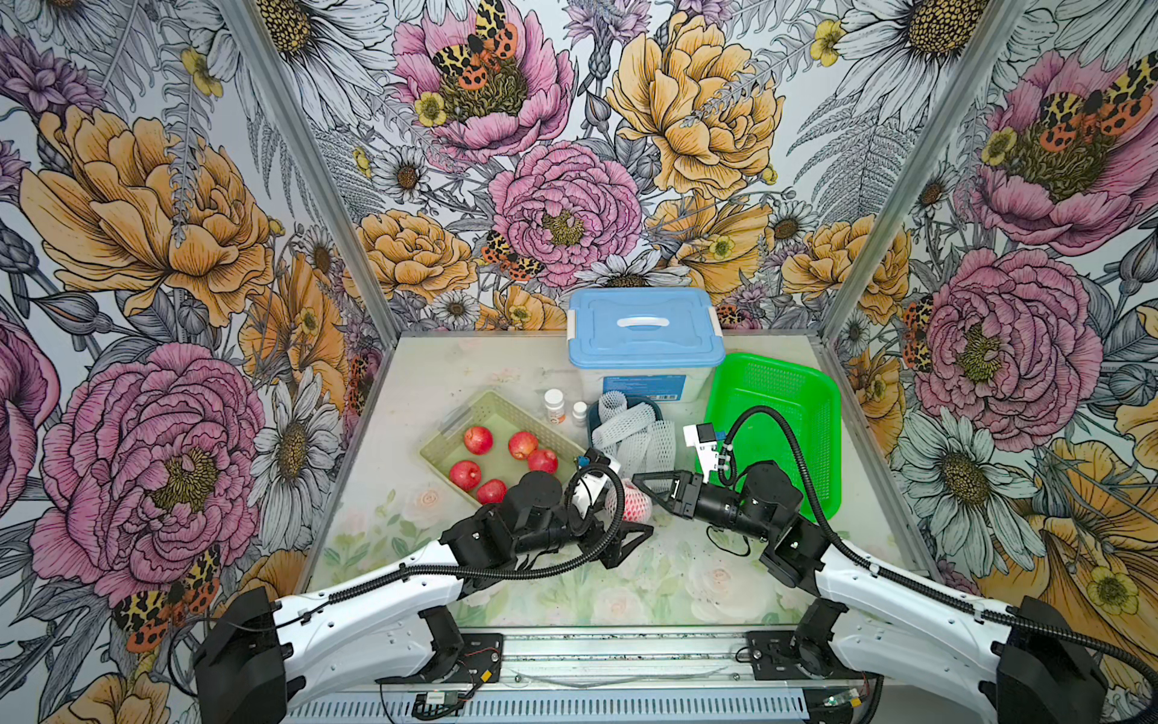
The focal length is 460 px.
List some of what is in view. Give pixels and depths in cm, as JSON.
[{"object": "aluminium front rail", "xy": [688, 676], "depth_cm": 74.0}, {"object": "dark teal plastic tray", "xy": [593, 416], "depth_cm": 100.3}, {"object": "white pill bottle", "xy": [553, 397], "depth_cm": 101.7}, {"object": "blue lidded storage box", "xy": [661, 344], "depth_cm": 97.6}]
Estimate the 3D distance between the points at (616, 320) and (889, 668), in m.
0.739
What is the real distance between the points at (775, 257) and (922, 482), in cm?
57.7
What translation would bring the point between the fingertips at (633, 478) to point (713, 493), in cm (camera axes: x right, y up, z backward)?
11.0, -0.9, 5.5
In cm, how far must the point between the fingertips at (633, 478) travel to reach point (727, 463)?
14.4
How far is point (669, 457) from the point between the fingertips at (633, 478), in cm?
19.7
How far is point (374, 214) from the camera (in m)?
1.009
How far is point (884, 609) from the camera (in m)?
0.517
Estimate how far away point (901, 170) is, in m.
0.937
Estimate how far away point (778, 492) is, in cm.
57.7
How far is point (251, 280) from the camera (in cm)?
76.1
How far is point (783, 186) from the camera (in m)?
0.969
